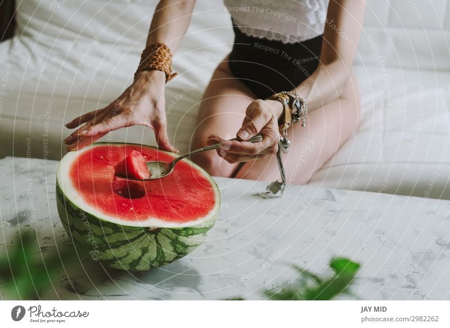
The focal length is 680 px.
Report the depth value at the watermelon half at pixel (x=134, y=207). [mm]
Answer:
875 mm
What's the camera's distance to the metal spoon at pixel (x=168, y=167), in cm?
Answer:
97.4 cm
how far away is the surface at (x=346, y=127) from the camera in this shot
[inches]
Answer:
52.5 in
